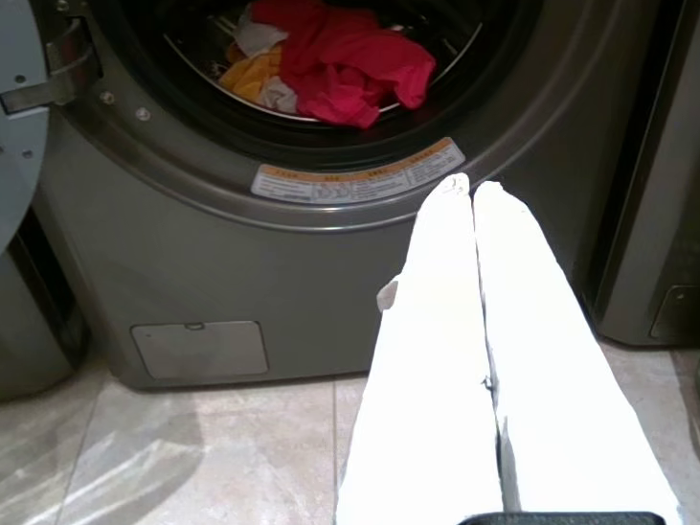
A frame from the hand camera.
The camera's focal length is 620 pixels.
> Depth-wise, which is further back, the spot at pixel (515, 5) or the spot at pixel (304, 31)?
spot at pixel (304, 31)
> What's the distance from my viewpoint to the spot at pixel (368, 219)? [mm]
724
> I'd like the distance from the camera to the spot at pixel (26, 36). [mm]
514
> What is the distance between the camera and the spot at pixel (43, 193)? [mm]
680
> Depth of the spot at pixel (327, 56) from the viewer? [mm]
753
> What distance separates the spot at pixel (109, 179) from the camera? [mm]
665
